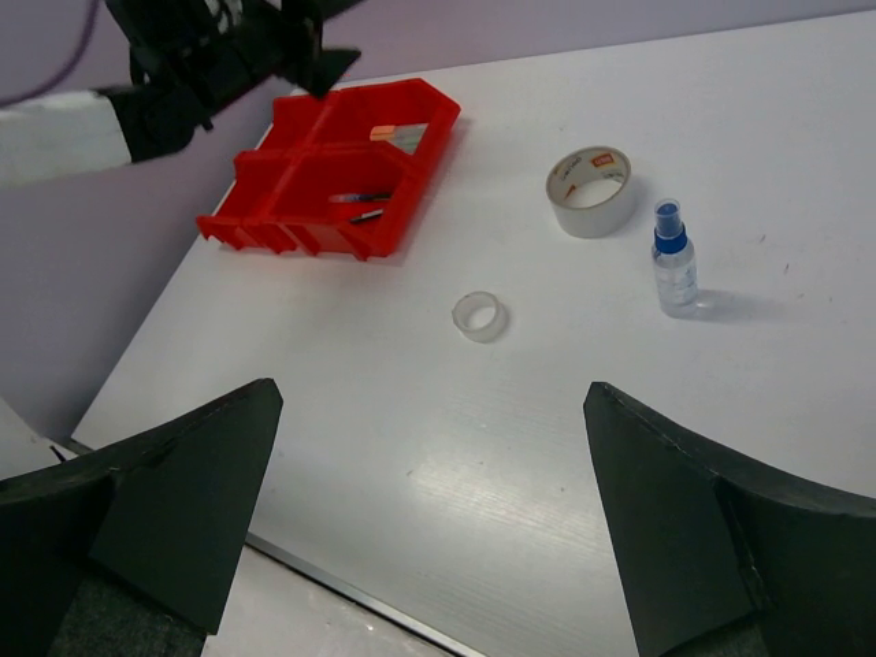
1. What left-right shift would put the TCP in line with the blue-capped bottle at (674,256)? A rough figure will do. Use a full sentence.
Taken left-right from the claw, the blue-capped bottle at (674,256) is located 17 centimeters right.
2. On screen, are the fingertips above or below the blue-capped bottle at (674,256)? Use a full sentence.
The fingertips appear below the blue-capped bottle at (674,256) in the picture.
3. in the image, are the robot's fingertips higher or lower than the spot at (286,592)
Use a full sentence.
The robot's fingertips are higher in the image.
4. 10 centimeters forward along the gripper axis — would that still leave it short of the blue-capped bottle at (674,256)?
Yes.
